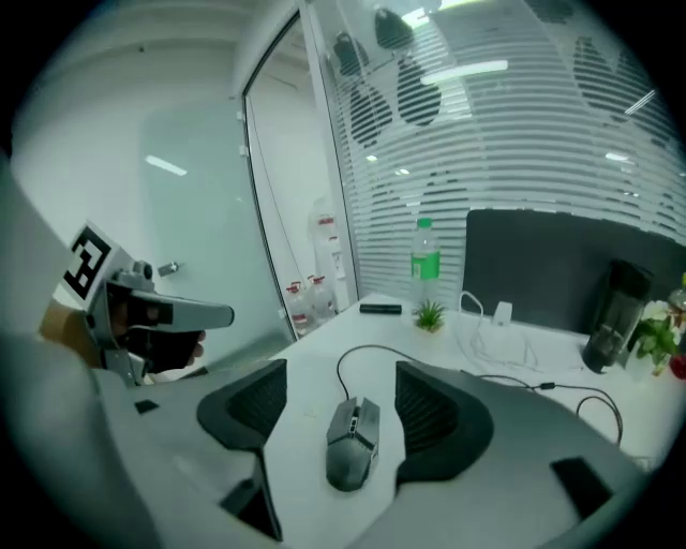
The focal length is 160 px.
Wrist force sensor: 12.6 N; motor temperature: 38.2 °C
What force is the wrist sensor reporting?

The wrist force sensor reads 12.6 N.

Depth check: which is nearer the camera, the surface at column 471, row 401 or the white table at column 472, row 349?

The surface at column 471, row 401.

Tell me the distance from the camera to the surface at column 403, row 290. Round it.

50cm.

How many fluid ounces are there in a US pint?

16 US fluid ounces.

Find the distance between the surface at column 265, row 280 and the white table at column 472, row 349. Round it.

134cm.

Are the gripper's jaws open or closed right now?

They're open.

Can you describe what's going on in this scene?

A gripper with dark ribbed pads is held over a white desk, with a wired computer mouse between its jaws. Further back on the desk are a plastic bottle, plants, cables and a dark panel, in front of a window with blinds. On the left, a hand holds another gripper with a black-and-white square marker on it, near a glass door.

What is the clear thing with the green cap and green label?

It's a plastic drink bottle.

